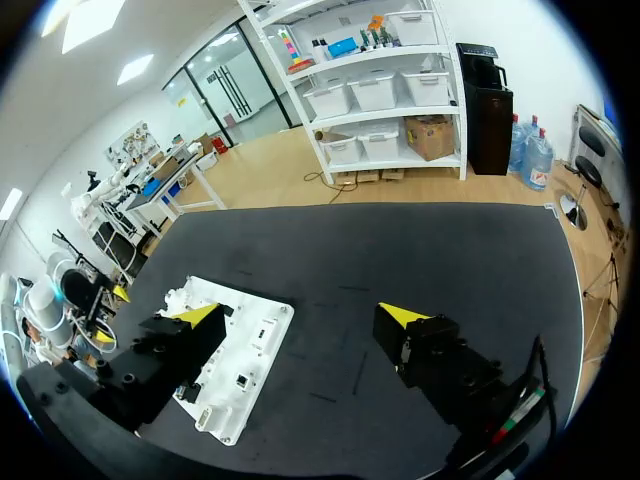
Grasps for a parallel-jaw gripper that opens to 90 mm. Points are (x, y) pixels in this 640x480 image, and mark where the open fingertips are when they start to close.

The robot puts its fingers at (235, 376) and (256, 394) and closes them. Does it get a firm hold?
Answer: Yes

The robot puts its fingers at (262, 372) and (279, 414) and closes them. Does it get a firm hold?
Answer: No

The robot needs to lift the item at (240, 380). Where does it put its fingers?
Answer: [[234, 400], [260, 365]]

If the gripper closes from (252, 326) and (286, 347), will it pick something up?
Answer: Yes

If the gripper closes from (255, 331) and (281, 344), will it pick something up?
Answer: Yes

